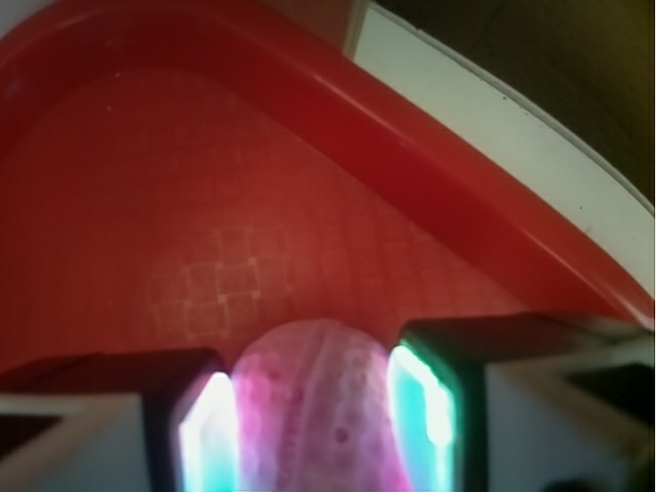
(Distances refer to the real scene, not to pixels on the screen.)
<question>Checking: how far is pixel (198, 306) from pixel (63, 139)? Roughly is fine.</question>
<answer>2 inches</answer>
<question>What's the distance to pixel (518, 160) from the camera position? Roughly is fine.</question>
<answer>4 inches</answer>
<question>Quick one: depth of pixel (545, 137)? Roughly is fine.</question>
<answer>4 inches</answer>
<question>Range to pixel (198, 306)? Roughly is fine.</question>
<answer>3 inches</answer>
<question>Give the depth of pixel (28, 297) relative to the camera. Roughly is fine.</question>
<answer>3 inches</answer>
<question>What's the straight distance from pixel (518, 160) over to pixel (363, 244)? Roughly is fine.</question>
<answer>2 inches</answer>
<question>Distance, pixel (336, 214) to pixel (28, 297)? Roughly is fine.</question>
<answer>3 inches</answer>
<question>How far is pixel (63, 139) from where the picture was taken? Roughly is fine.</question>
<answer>3 inches</answer>
